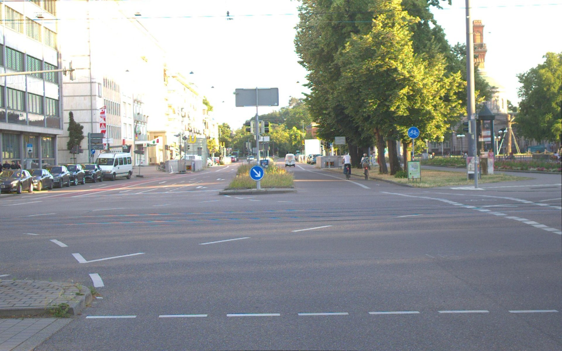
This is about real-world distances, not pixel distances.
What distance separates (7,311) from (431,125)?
50.3 meters

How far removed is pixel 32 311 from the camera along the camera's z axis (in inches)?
388

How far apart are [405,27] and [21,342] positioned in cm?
5112

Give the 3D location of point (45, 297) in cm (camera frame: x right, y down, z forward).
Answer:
(-251, 134, 1078)

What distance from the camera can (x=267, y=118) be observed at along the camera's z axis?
151ft

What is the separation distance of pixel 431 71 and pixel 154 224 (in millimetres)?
36126

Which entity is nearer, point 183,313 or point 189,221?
point 183,313

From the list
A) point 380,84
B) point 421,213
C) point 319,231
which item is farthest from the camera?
point 380,84

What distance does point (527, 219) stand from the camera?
852 inches

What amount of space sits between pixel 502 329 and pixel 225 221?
14487 mm

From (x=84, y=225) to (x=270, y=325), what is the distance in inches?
568

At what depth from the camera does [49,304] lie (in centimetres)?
1011

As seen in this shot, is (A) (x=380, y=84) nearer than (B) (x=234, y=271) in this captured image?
No

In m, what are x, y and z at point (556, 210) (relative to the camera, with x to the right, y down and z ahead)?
(6.69, 0.92, 24.17)

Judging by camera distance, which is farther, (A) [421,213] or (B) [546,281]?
(A) [421,213]

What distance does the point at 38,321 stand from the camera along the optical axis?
9588 mm

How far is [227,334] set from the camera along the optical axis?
8902 mm

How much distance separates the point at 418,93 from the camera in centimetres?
5628

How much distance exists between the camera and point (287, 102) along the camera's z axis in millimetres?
46159

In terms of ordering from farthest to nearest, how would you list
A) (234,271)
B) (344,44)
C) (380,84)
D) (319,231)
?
(344,44) → (380,84) → (319,231) → (234,271)

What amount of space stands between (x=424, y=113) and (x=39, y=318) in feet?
166

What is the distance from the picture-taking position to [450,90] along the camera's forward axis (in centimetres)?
5915

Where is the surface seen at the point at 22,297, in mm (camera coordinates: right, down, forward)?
(-2751, 1337, 10749)
